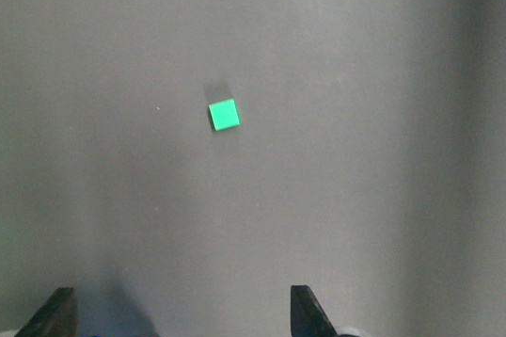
(1) Width across the green cube, please. Report lengths in metres. Answer in a sentence.
Solution: In reality, the green cube is 0.036 m wide.
(2) From this vantage point, how far off is the green cube? Report lengths in metres. Answer in a sentence.
Solution: From the lens, the green cube is about 0.516 m away.
